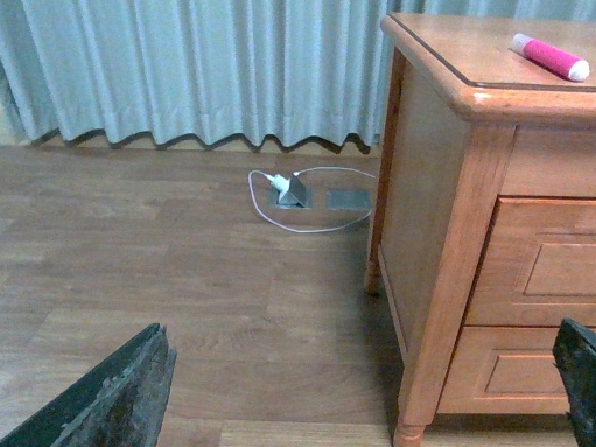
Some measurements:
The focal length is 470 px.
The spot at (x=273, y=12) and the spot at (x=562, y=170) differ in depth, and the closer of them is the spot at (x=562, y=170).
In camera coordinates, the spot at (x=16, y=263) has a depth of 103 centimeters.
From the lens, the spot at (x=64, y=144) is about 164 centimeters away.
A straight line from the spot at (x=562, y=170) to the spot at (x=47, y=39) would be 149 centimeters long.
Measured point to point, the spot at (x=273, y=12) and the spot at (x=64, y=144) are 85 centimeters apart.
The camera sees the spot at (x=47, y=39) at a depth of 141 centimeters.
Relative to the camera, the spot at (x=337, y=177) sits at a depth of 145 centimeters.
